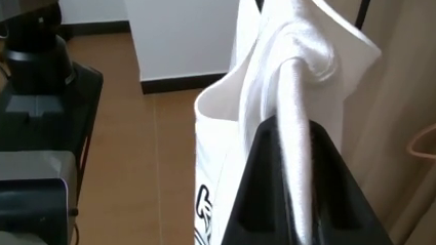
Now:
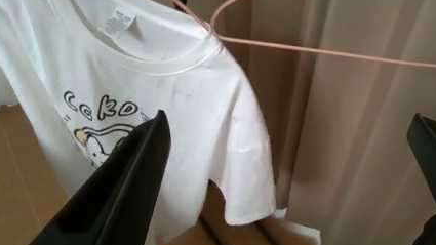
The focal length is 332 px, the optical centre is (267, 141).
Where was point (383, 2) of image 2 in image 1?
out of view
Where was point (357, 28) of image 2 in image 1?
out of view
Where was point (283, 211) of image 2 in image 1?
out of view
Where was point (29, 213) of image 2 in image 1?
[155, 195]
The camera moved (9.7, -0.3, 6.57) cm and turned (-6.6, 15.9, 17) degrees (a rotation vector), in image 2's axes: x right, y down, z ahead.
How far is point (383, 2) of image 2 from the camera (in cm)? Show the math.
In image 1: out of view, so can't triangulate
Depth by eye ≈ 59.1 cm
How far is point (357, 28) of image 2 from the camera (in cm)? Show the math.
In image 1: out of view, so can't triangulate
Depth by eye ≈ 64.1 cm
